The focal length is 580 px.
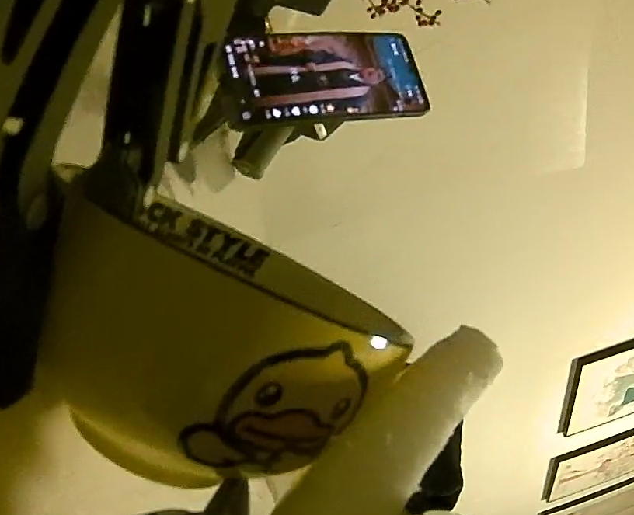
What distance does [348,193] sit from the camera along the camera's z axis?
46.60 inches

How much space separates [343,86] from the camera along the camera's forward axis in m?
0.448

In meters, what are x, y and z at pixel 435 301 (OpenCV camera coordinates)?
(0.296, 0.107, 1.442)

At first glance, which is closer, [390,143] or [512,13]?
[512,13]

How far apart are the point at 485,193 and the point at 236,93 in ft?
2.945

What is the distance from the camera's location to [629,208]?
4.212ft

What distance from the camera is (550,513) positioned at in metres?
2.784

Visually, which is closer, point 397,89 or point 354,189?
point 397,89

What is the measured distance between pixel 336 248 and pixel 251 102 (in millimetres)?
873

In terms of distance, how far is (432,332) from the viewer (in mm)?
1533

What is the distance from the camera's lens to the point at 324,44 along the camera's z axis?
0.449 m

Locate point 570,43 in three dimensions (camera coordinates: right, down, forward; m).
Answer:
(0.468, -0.418, 0.974)

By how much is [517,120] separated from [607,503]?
273.0cm

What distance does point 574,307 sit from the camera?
1.530 meters

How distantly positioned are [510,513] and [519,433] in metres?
0.925

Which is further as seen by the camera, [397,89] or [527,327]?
[527,327]

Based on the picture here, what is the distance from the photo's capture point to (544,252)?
4.463 feet
